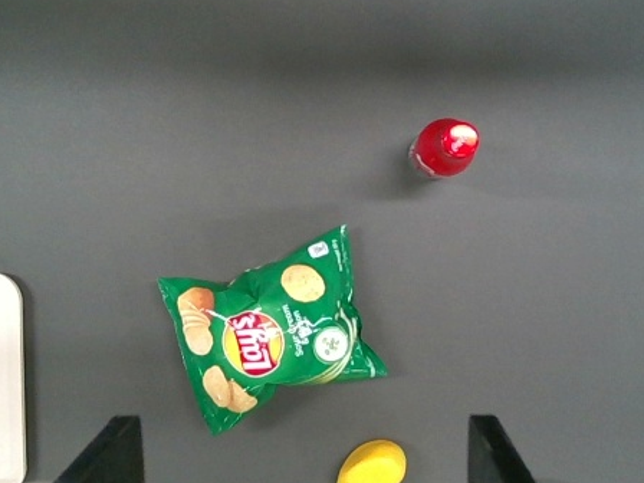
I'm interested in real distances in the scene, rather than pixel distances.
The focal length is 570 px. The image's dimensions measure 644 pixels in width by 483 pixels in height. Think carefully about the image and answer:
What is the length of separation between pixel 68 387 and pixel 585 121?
0.621 meters

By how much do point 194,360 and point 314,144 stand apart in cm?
25.1

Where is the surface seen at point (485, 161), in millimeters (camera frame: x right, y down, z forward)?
(173, -85, 600)

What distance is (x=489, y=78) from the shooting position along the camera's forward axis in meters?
0.595

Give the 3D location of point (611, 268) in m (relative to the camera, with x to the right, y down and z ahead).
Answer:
(0.311, 0.028, 0.608)

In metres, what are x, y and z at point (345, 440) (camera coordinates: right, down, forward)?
(0.026, 0.217, 0.626)

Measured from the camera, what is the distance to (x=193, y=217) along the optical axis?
1.993ft

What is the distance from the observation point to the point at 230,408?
1.859 feet

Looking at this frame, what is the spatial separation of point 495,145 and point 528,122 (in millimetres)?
43

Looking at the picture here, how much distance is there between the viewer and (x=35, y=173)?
0.605 metres

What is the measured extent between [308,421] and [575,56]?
48.2 centimetres

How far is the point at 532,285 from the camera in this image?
610 millimetres

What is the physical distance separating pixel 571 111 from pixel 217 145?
0.375 m

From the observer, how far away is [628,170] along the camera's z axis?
0.599 meters

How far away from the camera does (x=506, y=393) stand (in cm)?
62.1

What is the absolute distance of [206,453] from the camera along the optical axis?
2.067ft

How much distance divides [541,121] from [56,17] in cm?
51.6

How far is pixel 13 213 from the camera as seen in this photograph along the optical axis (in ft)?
1.994
